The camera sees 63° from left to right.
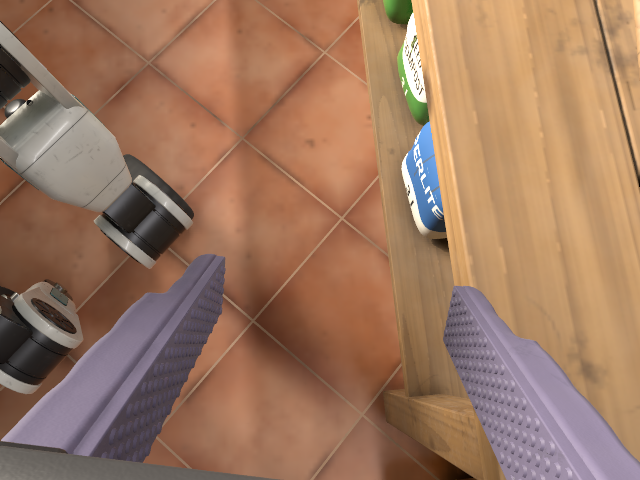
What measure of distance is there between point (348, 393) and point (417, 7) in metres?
0.934

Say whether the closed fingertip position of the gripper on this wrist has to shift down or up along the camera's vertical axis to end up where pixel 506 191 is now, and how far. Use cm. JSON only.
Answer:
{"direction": "up", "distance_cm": 6.1}

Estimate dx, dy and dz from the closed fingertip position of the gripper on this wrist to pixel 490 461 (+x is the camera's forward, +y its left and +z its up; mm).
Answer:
(167, -116, -135)

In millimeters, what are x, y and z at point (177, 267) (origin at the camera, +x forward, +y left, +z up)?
(1270, 346, -67)

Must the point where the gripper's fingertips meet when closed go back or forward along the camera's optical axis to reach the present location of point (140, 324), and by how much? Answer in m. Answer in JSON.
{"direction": "back", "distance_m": 0.069}

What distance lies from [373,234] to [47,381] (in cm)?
83.6

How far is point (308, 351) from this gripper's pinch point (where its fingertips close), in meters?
1.054

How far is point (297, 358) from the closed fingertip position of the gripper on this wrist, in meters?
1.055

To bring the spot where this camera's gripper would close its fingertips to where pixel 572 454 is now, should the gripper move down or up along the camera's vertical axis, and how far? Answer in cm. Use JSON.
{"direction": "down", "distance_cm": 2.1}

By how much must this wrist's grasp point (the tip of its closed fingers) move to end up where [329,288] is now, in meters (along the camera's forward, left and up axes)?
(1.063, -0.017, -0.094)

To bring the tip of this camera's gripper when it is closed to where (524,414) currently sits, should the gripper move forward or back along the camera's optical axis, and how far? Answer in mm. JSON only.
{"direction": "back", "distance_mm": 80}

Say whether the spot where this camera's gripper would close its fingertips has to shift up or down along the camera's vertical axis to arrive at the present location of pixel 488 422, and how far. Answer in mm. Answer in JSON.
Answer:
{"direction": "down", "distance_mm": 28}

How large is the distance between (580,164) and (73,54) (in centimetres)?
137.9

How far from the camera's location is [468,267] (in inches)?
15.43

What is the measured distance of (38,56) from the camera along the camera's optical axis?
139.2 centimetres

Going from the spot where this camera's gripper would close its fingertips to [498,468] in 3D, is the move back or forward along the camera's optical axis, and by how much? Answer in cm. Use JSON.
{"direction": "forward", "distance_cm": 15.3}

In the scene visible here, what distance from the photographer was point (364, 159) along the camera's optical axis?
135.3cm

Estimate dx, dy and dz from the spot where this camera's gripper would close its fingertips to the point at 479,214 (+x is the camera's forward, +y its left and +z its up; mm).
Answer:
(195, -116, 43)

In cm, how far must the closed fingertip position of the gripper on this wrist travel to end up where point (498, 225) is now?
23.5

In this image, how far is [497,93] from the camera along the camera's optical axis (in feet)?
1.400
